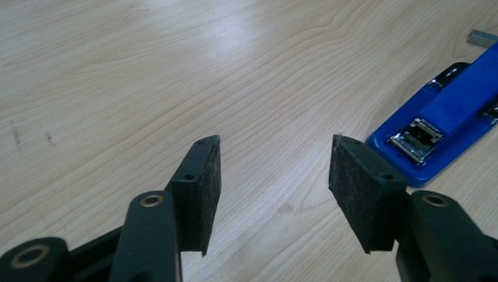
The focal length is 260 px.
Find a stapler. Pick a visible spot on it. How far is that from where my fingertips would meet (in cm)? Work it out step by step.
Where the fingertips would meet: at (270, 157), depth ≈ 11.4 cm
Stapler: at (456, 111), depth ≈ 16.2 cm
Ahead = object depth - fingertip depth = 16.2 - 11.4 = 4.8 cm
Right of the fingertips ≈ 12.3 cm
Down from the fingertips ≈ -2.7 cm
Straight-line distance = √(ahead² + right² + down²) = √(4.8² + 12.3² + (-2.7)²) = 13.5 cm
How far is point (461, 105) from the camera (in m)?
0.162
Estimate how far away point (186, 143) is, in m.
0.200
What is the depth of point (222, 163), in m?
0.190
